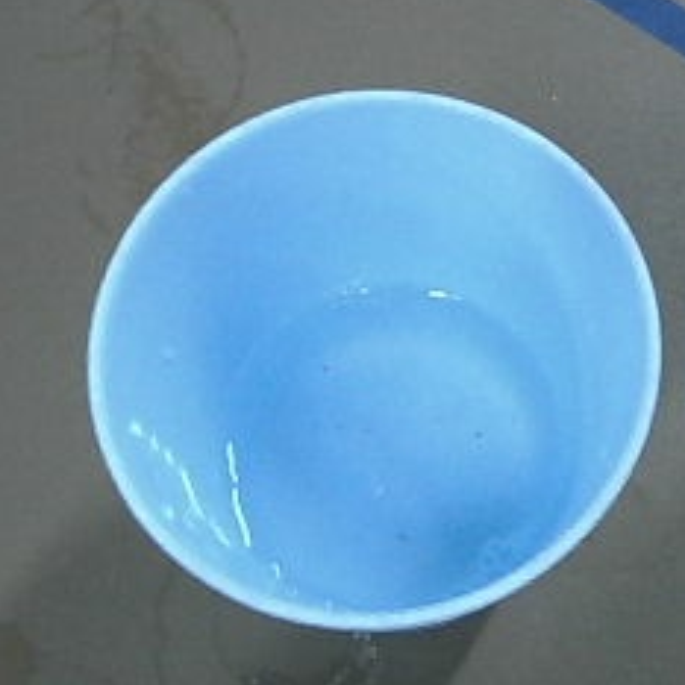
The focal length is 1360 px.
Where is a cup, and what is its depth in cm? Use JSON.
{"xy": [374, 330], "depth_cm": 25.5}
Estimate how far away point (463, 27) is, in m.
0.296
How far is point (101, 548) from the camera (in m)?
0.258
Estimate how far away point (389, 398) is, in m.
0.254
